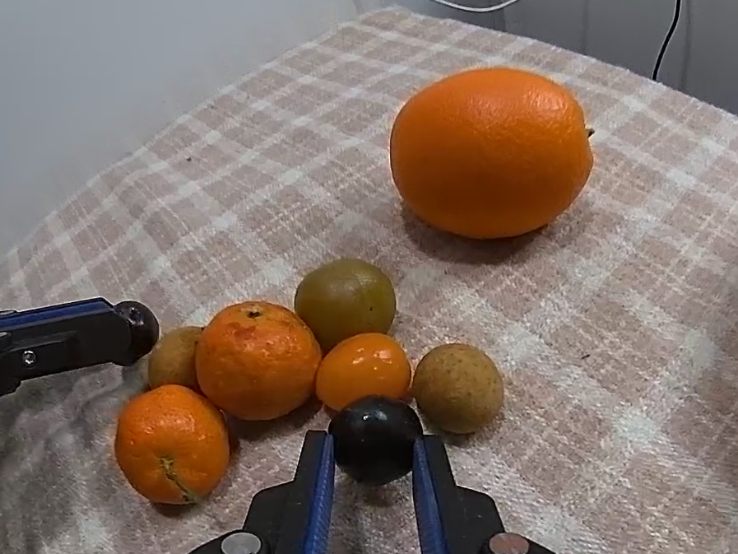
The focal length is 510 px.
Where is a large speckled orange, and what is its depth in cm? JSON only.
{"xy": [256, 356], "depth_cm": 14.0}
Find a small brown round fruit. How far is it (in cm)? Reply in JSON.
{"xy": [457, 389], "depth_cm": 13.5}
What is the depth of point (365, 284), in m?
0.163
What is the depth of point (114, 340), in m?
0.161
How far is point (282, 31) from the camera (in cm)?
35.6
